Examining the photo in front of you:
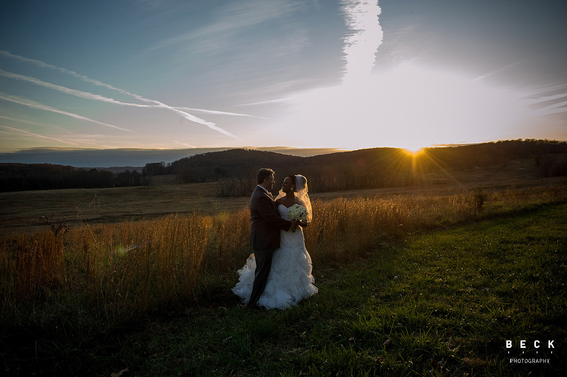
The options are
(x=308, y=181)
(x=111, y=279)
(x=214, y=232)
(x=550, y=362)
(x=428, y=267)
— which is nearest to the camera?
(x=550, y=362)

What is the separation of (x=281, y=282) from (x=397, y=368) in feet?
8.08

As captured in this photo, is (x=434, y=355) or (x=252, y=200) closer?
(x=434, y=355)

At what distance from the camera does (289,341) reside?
4008 mm

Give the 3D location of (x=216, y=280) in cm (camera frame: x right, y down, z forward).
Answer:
(-146, 202, 605)

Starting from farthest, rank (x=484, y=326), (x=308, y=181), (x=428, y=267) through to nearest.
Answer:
(x=308, y=181) > (x=428, y=267) > (x=484, y=326)

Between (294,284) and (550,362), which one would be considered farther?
(294,284)

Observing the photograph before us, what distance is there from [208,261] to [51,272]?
3.02 metres

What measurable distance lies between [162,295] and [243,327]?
1.76 metres

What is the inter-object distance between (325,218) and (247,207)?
10.7 ft

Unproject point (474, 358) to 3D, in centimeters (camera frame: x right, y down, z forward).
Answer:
(222, 198, 321)

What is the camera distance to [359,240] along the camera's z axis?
30.3 feet

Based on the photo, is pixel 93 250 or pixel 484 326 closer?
pixel 484 326

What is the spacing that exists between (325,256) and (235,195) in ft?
196

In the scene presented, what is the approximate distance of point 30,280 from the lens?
450 cm

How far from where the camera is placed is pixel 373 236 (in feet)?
33.1

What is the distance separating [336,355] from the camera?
339 centimetres

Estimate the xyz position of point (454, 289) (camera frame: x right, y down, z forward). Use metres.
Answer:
(3.23, 1.92, 5.23)

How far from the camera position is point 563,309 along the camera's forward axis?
13.0ft

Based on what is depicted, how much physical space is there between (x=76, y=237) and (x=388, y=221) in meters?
10.7

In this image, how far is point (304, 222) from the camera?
17.3ft

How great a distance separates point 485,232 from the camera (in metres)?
10.3

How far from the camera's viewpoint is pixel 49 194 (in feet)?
244
